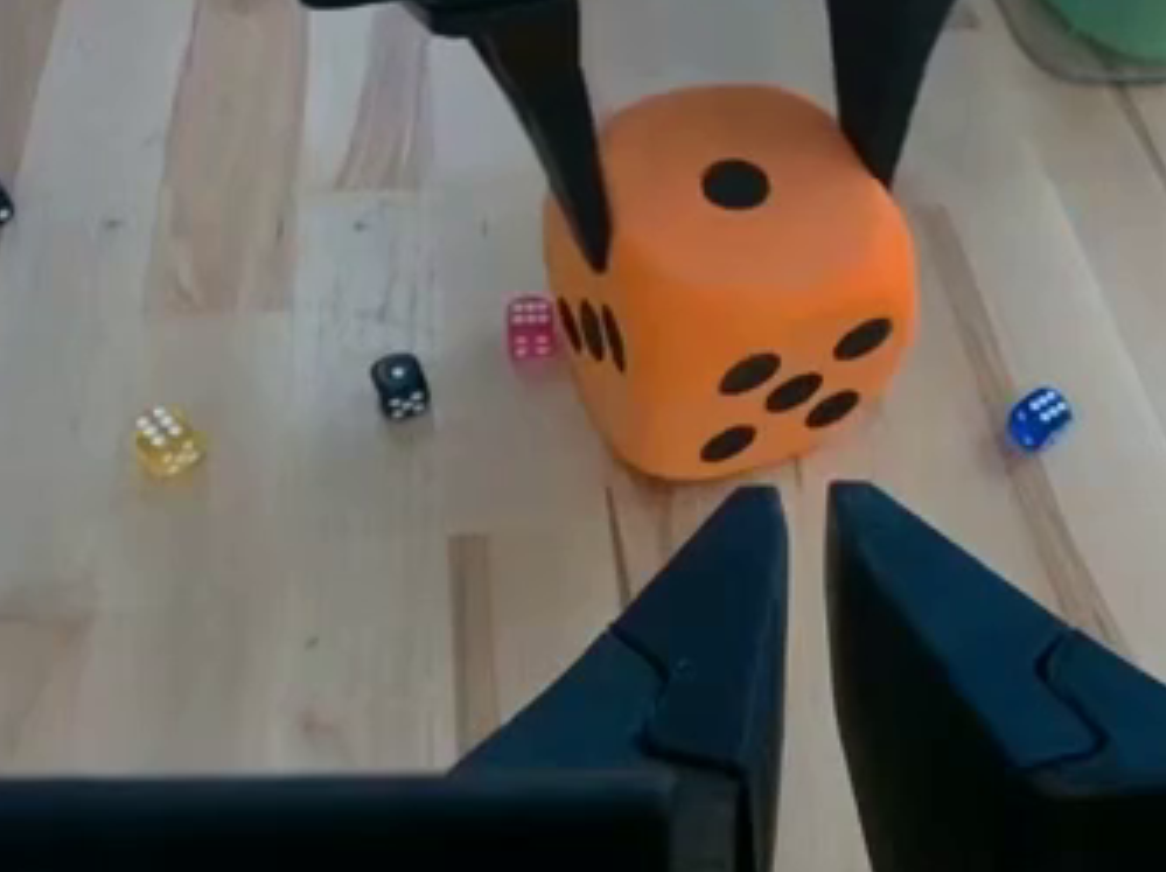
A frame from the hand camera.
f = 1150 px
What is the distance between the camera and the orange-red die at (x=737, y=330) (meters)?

Around 0.27 meters.

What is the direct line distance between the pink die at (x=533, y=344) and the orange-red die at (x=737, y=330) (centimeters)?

Around 10 centimeters.

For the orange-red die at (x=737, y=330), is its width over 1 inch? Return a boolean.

True

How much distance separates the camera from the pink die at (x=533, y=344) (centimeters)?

Around 34 centimeters.

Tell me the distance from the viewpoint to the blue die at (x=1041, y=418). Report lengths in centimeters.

Around 34 centimeters.

